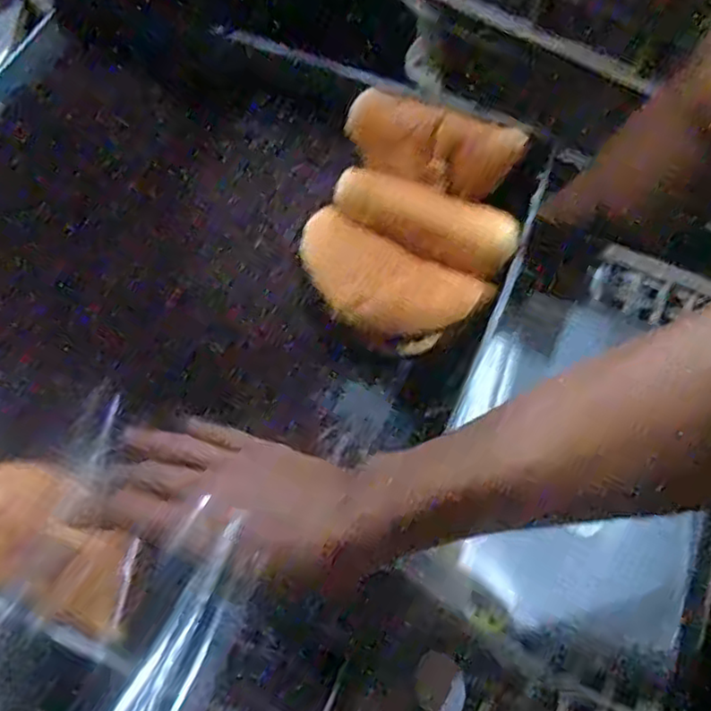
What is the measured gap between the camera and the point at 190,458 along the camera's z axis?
38.5 cm

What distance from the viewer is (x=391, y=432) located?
499mm

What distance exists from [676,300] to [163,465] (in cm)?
39.9

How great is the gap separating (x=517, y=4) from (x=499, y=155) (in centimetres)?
15.1

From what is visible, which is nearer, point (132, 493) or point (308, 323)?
point (132, 493)

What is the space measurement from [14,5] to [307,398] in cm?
43.6

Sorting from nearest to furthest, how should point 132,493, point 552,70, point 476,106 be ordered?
1. point 132,493
2. point 552,70
3. point 476,106

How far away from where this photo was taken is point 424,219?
49.8 centimetres

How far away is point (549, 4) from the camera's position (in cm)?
53.1

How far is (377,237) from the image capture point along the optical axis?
510 millimetres

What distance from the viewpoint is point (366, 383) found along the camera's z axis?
0.509 meters

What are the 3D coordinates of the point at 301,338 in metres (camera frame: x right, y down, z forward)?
(-0.040, -0.013, 0.516)

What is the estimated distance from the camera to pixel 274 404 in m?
0.505

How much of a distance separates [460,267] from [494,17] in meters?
0.245

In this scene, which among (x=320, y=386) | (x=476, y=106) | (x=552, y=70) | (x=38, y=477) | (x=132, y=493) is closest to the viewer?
(x=132, y=493)

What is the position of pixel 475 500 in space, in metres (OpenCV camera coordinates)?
(0.056, 0.067, 0.317)

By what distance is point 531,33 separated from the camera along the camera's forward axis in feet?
1.848

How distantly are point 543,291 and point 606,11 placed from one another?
0.227 m

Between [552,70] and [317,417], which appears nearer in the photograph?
[317,417]

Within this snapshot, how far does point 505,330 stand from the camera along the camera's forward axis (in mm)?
515

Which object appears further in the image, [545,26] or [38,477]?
[545,26]

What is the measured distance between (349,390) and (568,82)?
344 mm

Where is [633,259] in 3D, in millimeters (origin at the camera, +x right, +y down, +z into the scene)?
(229, -79, 538)
